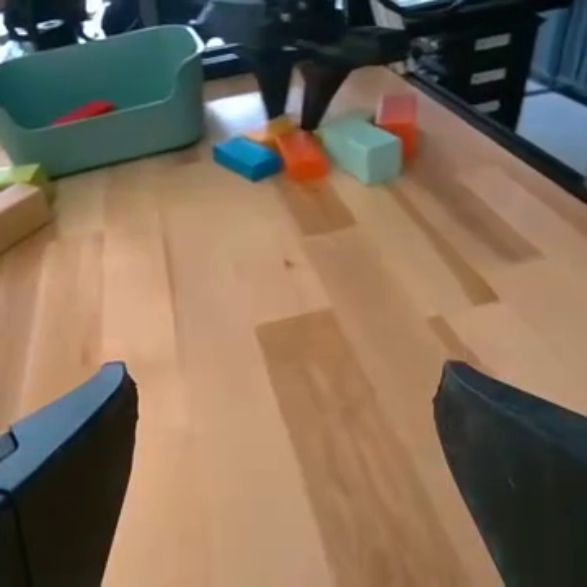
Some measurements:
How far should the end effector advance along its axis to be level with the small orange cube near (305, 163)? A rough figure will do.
about 13in

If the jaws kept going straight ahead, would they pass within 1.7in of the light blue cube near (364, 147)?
no

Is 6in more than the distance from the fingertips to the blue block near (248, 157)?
no

